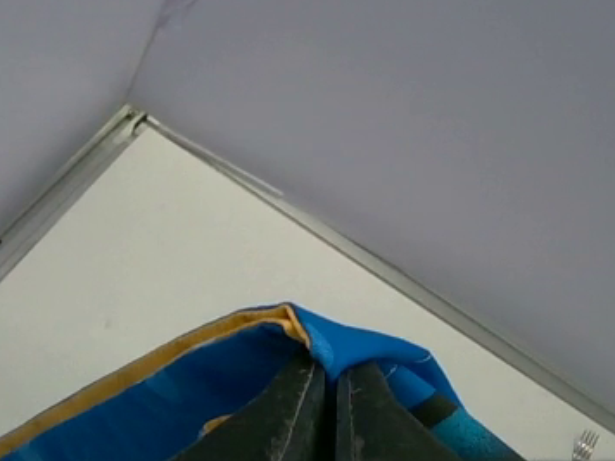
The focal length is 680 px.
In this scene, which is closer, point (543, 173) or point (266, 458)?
point (266, 458)

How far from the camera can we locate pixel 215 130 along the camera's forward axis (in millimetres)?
831

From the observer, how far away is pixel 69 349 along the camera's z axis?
2.043ft

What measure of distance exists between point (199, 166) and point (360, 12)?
27.3 cm

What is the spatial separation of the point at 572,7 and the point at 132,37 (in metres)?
0.43

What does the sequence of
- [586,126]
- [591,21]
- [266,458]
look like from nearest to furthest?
[266,458], [591,21], [586,126]

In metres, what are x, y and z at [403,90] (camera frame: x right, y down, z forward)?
(0.099, -0.143, 0.697)

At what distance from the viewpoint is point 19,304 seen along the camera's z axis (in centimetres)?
62.7

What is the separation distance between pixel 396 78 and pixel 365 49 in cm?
4.3

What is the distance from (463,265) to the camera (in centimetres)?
82.2

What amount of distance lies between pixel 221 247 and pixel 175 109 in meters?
0.19

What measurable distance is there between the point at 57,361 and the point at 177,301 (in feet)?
0.43

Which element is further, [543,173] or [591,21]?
[543,173]

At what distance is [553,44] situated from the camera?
60.1 cm

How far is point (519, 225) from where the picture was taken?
2.460 feet

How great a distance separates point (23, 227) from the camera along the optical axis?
2.315 feet

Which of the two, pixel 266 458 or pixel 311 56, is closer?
pixel 266 458

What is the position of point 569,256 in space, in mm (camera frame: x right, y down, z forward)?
(300, 29, 753)

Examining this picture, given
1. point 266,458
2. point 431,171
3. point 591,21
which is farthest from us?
point 431,171

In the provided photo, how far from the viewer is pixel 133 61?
77.7 centimetres

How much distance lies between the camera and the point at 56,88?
2.042 ft

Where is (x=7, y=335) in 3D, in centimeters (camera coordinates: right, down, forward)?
(-26.3, 9.3, 60.7)

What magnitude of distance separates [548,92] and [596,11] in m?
0.09
